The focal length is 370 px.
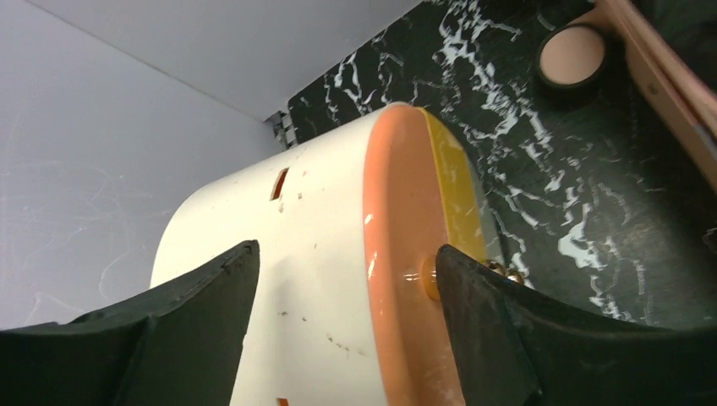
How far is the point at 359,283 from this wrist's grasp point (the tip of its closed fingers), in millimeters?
15

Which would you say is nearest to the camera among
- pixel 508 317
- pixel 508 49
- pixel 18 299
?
pixel 508 317

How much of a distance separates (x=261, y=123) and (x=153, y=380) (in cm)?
56.2

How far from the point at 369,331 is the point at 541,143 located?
0.299 metres

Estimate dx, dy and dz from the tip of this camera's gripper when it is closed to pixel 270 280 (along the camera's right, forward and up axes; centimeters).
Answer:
(-3.7, 2.6, -1.8)

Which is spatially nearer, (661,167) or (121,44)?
(661,167)

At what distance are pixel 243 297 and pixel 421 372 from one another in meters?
0.072

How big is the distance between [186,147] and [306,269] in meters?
0.342

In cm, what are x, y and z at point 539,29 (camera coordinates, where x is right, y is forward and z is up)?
(19.5, 37.4, 18.4)

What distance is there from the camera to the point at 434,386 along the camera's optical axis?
0.142 m

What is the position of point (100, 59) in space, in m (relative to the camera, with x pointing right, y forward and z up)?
(-0.271, 0.388, 0.158)

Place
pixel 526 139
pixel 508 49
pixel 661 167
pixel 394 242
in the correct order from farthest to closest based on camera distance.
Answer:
1. pixel 508 49
2. pixel 526 139
3. pixel 661 167
4. pixel 394 242

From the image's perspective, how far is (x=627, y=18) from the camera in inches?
9.26

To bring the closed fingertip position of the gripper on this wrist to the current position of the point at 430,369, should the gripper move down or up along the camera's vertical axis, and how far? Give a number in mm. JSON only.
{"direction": "down", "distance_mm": 46}

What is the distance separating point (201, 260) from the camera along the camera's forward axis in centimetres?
21.0

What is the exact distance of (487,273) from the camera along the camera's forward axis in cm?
10.8

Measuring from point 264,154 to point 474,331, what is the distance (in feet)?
1.658

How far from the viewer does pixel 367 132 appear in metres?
0.182

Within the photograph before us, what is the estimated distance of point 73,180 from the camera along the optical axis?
31.3cm

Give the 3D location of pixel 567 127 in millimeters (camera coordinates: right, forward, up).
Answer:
(205, 343, 75)

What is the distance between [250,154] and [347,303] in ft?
1.413

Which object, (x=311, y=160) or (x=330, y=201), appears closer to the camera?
(x=330, y=201)

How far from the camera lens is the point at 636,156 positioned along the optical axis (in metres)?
0.310

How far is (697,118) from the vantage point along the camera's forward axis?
0.675ft

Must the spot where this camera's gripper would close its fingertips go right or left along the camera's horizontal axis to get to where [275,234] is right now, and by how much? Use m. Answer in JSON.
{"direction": "left", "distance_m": 0.036}

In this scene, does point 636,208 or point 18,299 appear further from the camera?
point 636,208

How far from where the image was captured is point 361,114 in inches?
18.79
